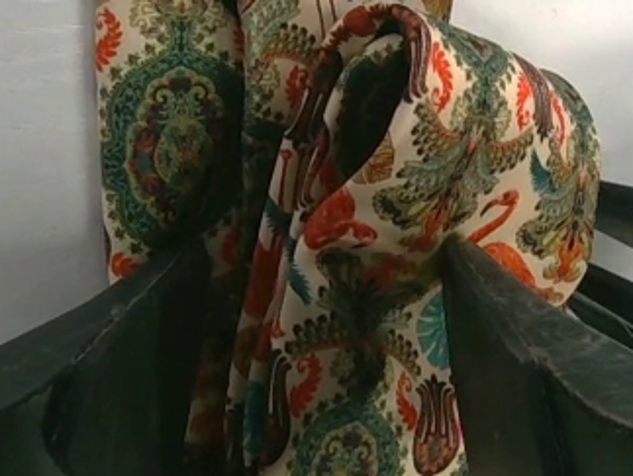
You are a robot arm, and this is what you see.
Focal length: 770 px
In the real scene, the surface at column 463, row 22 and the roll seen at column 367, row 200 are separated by 7 cm, point to point.
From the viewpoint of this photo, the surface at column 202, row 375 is 15 cm away.
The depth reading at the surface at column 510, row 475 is 10 cm.
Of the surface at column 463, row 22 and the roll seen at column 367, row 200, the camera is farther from the surface at column 463, row 22.
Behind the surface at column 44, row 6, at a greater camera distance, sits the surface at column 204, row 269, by 3 cm.
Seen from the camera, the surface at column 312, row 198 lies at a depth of 13 cm.
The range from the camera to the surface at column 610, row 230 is 20 cm.
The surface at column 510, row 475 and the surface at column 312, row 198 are 5 cm apart.
